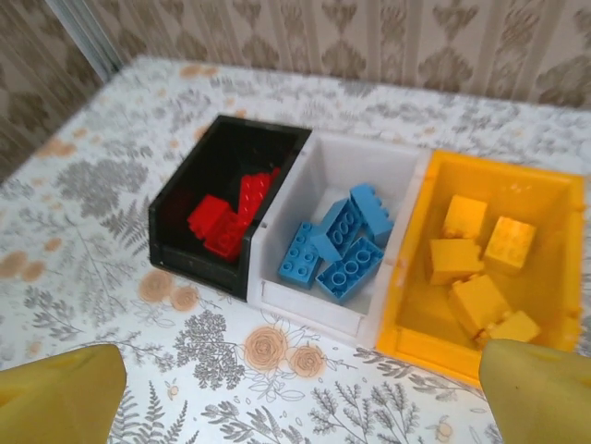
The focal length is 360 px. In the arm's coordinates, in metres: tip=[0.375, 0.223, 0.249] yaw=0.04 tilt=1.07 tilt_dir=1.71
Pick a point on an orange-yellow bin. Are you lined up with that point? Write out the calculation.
Orange-yellow bin: pixel (406, 272)
Going straight down, the gripper lands at: (355, 437)
Error right in the picture ≈ 0.053 m
Error up in the picture ≈ 0.101 m
Picture right, in the arm's axes = (cos(yaw), sin(yaw)) = (cos(0.04), sin(0.04)) = (0.999, 0.040)
Picture up, in the arm's axes = (-sin(yaw), cos(yaw)) = (-0.040, 0.999)
Move = error right × picture right + error up × picture up = 0.053 × (0.999, 0.040) + 0.101 × (-0.040, 0.999) = (0.049, 0.103) m
New position = tip + move = (0.375, 0.223) + (0.049, 0.103) = (0.424, 0.326) m
Length of the move = √(0.049² + 0.103²) = 0.114 m
Lined up (within 0.02 m)? 0.114 ≥ 0.02, so no
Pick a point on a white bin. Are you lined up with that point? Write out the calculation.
White bin: pixel (309, 301)
Going straight down, the gripper lands at: (355, 437)
Error right in the picture ≈ -0.026 m
Error up in the picture ≈ 0.098 m
Picture right, in the arm's axes = (cos(yaw), sin(yaw)) = (cos(0.04), sin(0.04)) = (0.999, 0.040)
Picture up, in the arm's axes = (-sin(yaw), cos(yaw)) = (-0.040, 0.999)
Move = error right × picture right + error up × picture up = -0.026 × (0.999, 0.040) + 0.098 × (-0.040, 0.999) = (-0.030, 0.097) m
New position = tip + move = (0.375, 0.223) + (-0.030, 0.097) = (0.345, 0.320) m
Length of the move = √((-0.030)² + 0.097²) = 0.102 m
Lined up (within 0.02 m)? 0.102 ≥ 0.02, so no
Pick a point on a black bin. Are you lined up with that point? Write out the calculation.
Black bin: pixel (199, 263)
Going straight down, the gripper lands at: (355, 437)
Error right in the picture ≈ -0.135 m
Error up in the picture ≈ 0.150 m
Picture right, in the arm's axes = (cos(yaw), sin(yaw)) = (cos(0.04), sin(0.04)) = (0.999, 0.040)
Picture up, in the arm's axes = (-sin(yaw), cos(yaw)) = (-0.040, 0.999)
Move = error right × picture right + error up × picture up = -0.135 × (0.999, 0.040) + 0.150 × (-0.040, 0.999) = (-0.141, 0.144) m
New position = tip + move = (0.375, 0.223) + (-0.141, 0.144) = (0.234, 0.367) m
Length of the move = √((-0.141)² + 0.144²) = 0.202 m
Lined up (within 0.02 m)? 0.202 ≥ 0.02, so no
